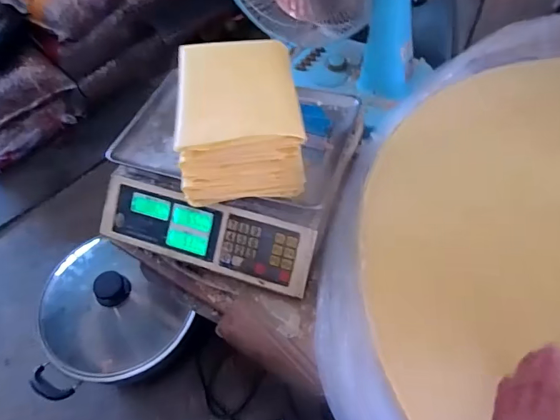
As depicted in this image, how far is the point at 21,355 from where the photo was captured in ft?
3.465

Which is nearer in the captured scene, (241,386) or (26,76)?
(241,386)

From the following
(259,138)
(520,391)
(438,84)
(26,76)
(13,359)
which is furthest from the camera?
(26,76)

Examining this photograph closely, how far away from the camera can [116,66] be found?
4.885 feet

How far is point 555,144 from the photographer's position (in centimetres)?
76.4

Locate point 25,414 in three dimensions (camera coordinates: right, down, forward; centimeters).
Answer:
(-57.3, 46.0, 95.6)

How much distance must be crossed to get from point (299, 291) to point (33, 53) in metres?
1.249

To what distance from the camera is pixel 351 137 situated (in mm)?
659

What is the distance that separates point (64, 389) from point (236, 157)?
0.591 metres

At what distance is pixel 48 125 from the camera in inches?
54.93

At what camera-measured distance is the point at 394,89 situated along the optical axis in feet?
2.403

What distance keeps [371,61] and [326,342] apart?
1.598ft

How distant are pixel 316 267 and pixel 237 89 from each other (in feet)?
0.862

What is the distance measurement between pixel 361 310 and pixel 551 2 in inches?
29.38

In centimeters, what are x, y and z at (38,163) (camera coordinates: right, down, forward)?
(-80.4, -15.6, 141.6)

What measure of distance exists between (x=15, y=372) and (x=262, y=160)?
3.044 ft

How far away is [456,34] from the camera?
2.625 feet

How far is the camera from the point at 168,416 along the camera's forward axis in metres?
0.929

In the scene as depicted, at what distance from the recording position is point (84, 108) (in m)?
1.465

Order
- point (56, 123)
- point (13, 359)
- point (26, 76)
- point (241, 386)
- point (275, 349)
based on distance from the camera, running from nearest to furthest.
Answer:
point (275, 349) → point (241, 386) → point (13, 359) → point (26, 76) → point (56, 123)

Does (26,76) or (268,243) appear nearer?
(268,243)

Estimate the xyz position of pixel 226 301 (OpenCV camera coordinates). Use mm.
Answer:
(-80, 135, 632)

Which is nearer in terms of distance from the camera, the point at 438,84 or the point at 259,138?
the point at 259,138
